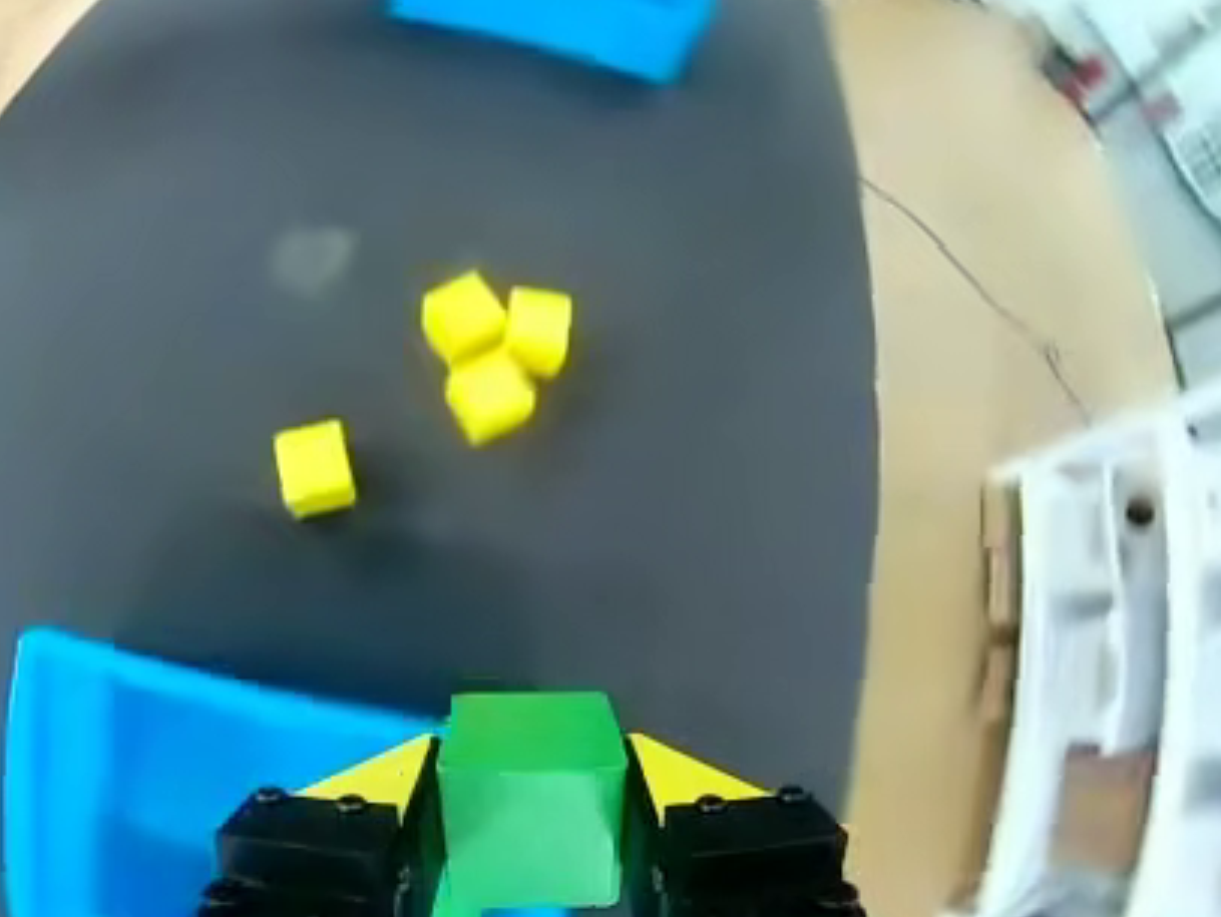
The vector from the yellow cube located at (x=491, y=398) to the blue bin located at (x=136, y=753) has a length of 10 inches.
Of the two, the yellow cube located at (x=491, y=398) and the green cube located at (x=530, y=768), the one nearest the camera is the green cube.
